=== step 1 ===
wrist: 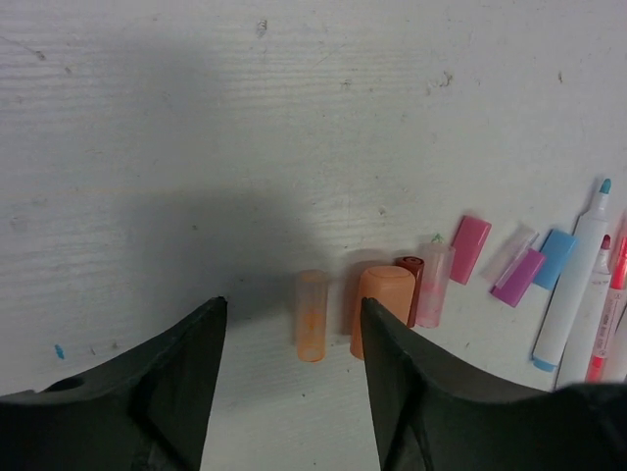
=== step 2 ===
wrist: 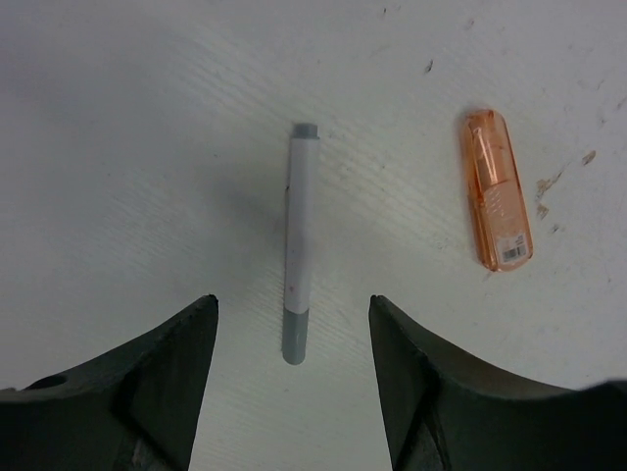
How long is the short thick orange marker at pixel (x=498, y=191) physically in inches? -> 3.3 inches
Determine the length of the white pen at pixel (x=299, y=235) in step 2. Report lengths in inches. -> 5.0 inches
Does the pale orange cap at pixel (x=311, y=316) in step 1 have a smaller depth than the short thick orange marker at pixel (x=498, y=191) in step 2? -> yes
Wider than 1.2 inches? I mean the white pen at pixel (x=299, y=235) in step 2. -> no
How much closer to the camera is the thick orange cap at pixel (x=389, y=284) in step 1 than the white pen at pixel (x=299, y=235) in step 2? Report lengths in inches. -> 1.6 inches
